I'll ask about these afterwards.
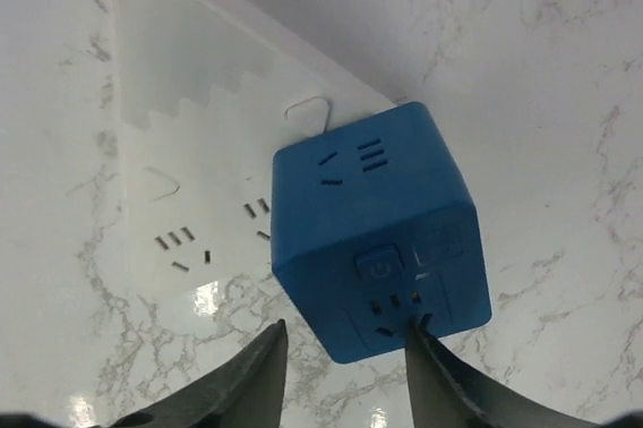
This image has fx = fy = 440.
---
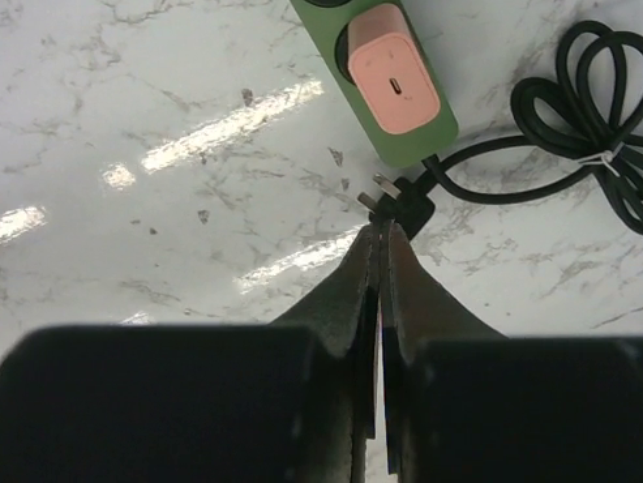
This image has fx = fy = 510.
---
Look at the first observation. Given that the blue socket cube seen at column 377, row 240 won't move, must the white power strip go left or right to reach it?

right

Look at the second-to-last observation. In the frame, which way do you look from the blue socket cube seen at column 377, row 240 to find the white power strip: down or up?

up

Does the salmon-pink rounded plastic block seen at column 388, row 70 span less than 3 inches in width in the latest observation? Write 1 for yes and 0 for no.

1

